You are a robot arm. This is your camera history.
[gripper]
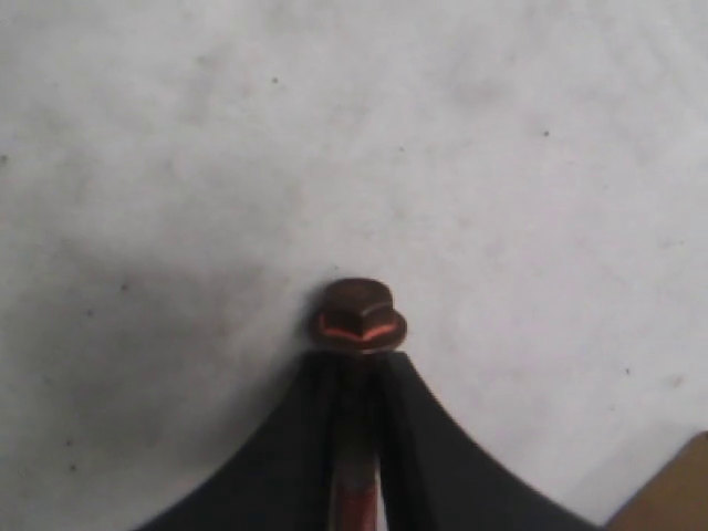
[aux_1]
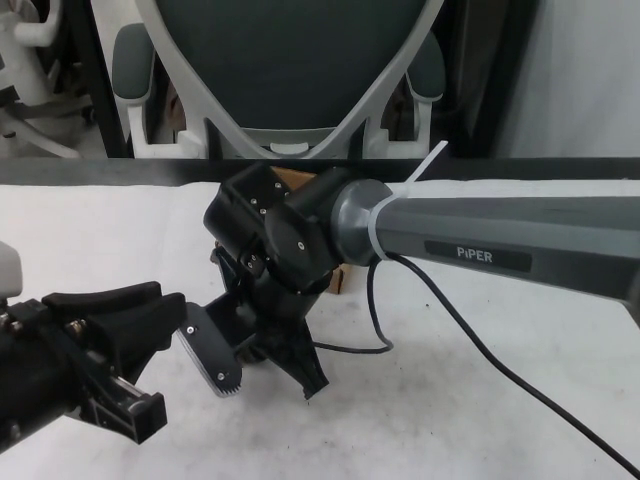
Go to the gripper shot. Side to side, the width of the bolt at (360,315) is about 2.0 cm.
